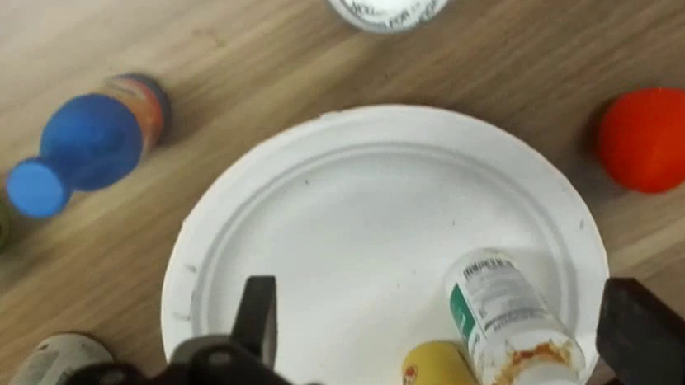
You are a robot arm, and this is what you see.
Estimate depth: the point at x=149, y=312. 309 mm
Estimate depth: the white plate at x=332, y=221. 296 mm
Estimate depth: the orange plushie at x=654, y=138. 251 mm
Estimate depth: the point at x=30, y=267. 298 mm
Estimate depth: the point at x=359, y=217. 295 mm
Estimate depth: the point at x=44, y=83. 269 mm
